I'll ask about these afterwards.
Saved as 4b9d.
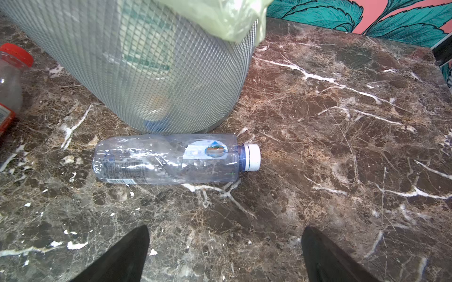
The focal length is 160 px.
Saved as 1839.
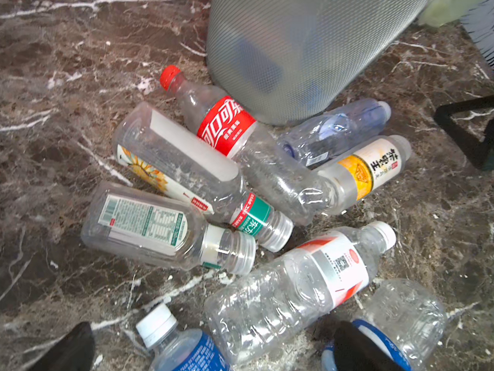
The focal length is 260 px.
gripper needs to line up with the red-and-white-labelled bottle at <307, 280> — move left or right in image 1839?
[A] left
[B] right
B
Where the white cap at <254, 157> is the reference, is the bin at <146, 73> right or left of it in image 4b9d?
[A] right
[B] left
B
